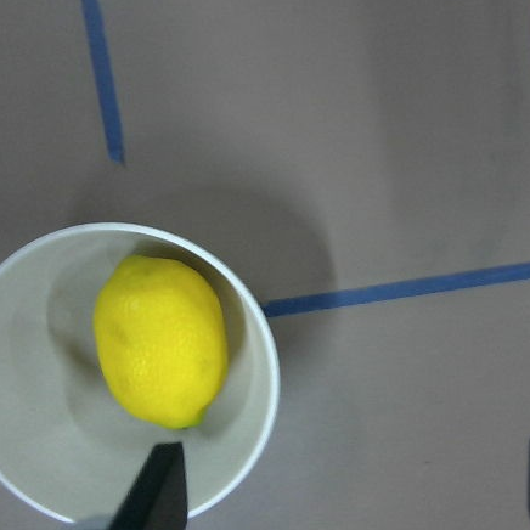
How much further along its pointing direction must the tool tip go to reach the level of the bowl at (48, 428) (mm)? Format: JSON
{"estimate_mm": 132}
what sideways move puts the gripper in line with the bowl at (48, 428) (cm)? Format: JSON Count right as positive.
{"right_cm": -15.1}
